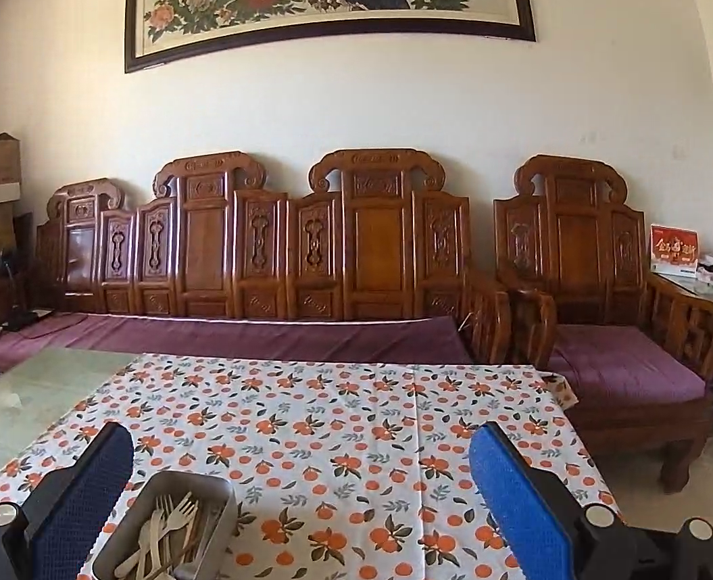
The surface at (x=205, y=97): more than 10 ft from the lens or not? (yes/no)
No.
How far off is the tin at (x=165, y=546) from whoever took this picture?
About 1.3 ft.
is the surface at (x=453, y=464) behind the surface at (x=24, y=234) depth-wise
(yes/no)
No.
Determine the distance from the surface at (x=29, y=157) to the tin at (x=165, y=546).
About 7.6 ft.
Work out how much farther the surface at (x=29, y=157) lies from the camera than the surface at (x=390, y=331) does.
About 0.9 ft.
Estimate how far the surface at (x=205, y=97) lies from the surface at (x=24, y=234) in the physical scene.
About 4.2 ft.
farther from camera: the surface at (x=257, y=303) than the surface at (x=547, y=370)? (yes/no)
Yes.
